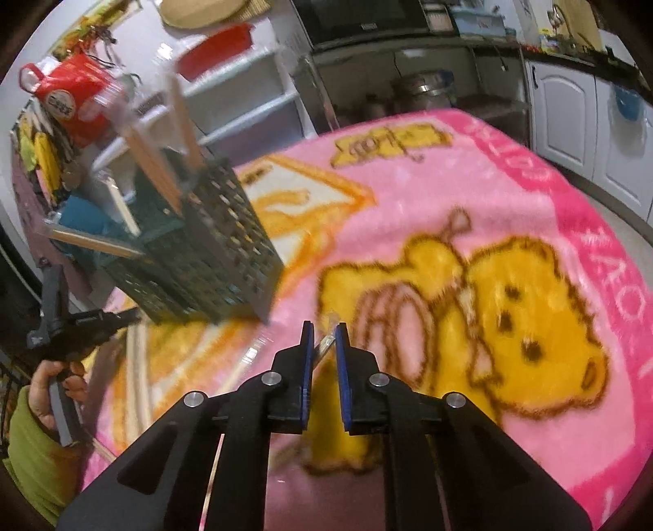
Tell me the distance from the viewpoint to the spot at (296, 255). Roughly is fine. 24 cm
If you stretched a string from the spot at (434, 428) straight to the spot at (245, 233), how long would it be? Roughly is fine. 18 cm
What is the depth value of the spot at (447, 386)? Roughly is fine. 12 cm
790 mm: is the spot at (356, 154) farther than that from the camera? nope
